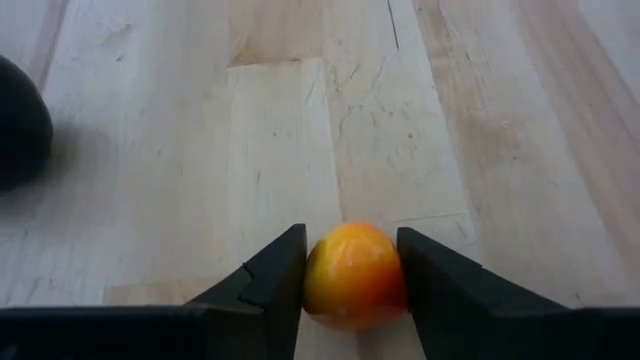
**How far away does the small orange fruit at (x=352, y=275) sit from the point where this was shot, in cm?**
7.1 centimeters

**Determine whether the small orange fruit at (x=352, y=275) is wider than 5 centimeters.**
nope

